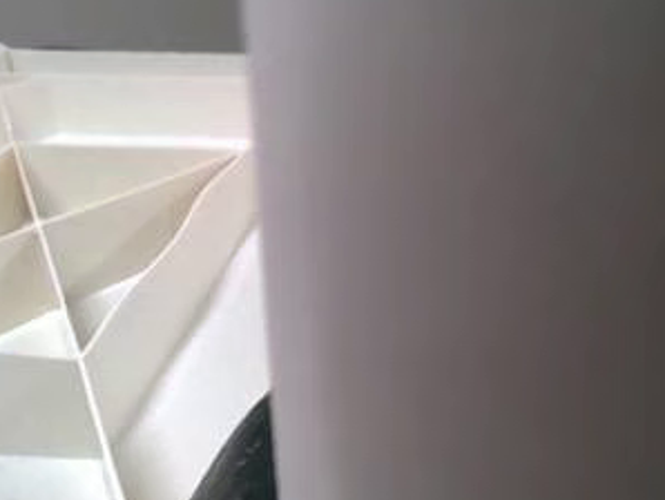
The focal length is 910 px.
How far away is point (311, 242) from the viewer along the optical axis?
0.059 meters

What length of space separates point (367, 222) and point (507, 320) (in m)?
0.010

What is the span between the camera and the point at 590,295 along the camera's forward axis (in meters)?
0.050

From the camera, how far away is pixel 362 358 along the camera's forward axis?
59mm

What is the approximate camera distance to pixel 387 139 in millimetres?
53

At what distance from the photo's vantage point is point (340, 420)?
0.062 meters

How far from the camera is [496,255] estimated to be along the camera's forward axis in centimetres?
5.2

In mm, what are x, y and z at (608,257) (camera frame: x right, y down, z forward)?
(15, 0, 49)

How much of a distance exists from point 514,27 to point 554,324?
0.017 meters

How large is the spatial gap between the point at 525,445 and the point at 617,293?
0.011m

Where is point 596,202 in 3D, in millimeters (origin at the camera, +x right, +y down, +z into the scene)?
(15, -3, 48)

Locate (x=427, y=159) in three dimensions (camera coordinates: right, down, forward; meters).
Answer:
(0.006, -0.005, 0.052)

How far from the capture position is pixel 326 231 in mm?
57

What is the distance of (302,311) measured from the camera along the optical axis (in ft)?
0.204

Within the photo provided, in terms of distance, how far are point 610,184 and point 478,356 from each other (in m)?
0.013

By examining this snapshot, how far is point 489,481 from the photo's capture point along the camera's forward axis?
0.181ft
